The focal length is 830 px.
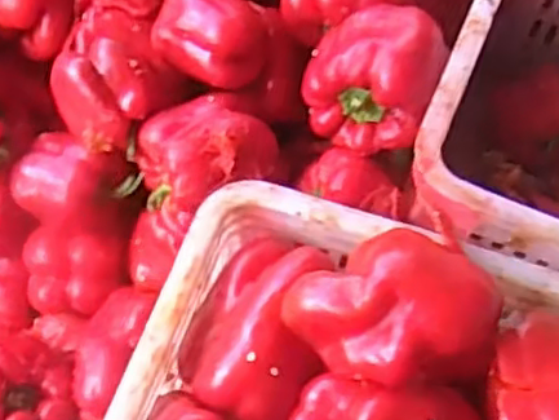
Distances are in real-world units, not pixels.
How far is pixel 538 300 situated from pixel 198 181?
24.4 cm

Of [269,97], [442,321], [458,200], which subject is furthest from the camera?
[269,97]

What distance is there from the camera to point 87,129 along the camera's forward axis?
61.4cm

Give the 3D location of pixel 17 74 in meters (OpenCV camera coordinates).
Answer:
(-0.217, -0.112, 0.690)

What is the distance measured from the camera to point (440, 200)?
52.9cm

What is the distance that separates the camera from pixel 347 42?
59.2 centimetres

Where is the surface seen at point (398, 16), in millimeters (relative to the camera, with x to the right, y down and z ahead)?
(86, -140, 603)

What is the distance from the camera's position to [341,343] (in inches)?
18.42

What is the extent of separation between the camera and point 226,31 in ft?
2.004

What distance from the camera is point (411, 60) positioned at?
1.878 ft

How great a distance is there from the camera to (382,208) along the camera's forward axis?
0.584 metres

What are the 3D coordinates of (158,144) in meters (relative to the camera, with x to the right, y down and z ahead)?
(-0.088, -0.048, 0.602)

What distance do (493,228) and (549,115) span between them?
0.312 meters

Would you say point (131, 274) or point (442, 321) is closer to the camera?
point (442, 321)

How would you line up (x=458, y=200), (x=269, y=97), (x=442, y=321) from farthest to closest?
(x=269, y=97), (x=458, y=200), (x=442, y=321)

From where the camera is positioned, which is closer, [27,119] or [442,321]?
[442,321]

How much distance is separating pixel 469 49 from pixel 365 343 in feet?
0.744

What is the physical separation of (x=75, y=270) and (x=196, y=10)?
0.227m

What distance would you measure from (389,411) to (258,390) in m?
0.077

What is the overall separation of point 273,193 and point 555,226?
0.581 feet

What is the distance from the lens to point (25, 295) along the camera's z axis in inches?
27.55

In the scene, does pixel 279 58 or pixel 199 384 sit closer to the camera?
pixel 199 384

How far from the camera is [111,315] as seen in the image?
63.8 centimetres
